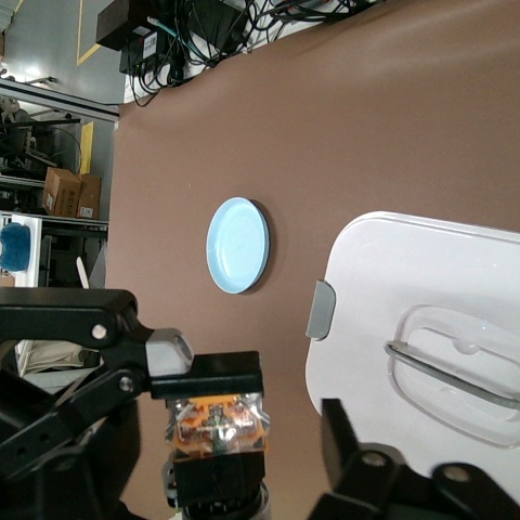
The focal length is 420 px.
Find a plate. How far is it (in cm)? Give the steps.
Position in the image: (237, 246)
Endpoints: (237, 197), (237, 293)
Span in pixels = 293 - 197 = 96 px
Physical span ≈ 18.3 cm
Depth = focal length · physical span / span in pixels = 420 · 18.3 / 96 = 80.1 cm
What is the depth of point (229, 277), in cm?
82.7
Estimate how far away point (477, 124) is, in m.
0.491
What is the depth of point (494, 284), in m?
0.332
